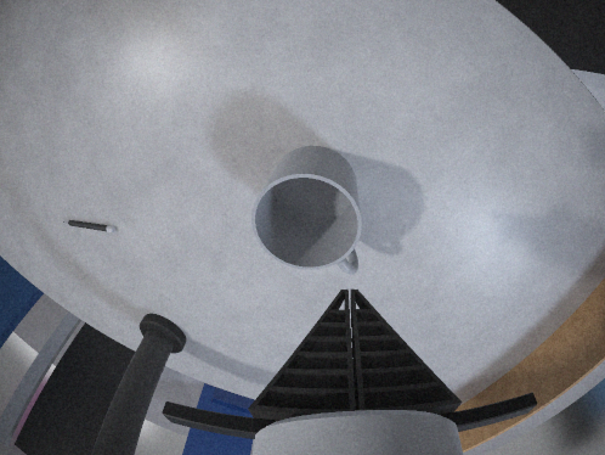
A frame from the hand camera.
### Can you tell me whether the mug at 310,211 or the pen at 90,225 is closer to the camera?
mug

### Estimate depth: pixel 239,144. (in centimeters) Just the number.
27.6

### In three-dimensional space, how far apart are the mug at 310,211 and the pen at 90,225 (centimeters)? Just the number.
33.0

